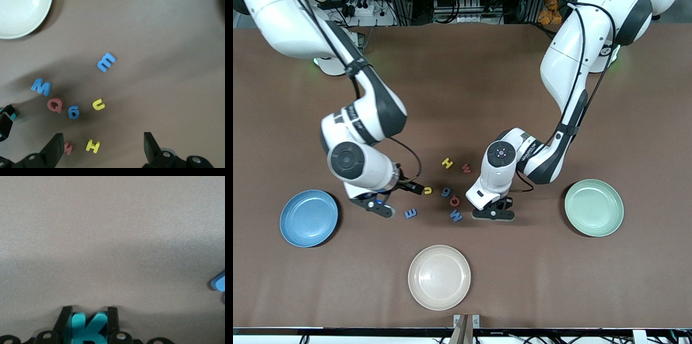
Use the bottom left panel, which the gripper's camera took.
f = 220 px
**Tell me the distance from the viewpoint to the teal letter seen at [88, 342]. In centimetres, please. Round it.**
16 centimetres.

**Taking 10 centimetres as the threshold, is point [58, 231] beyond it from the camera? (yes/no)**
Yes.

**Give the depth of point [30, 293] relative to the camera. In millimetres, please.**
158 millimetres.

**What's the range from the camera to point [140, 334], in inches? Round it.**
6 inches.

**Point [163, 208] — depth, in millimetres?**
164 millimetres.

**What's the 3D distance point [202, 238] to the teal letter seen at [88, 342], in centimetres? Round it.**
11 centimetres.

